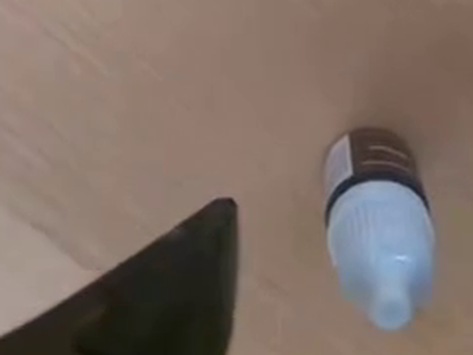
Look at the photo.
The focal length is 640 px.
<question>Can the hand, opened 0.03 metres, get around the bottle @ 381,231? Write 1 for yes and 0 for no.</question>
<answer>1</answer>
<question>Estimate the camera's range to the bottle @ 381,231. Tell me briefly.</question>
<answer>Measured from the camera, the bottle @ 381,231 is 9.9 centimetres away.</answer>
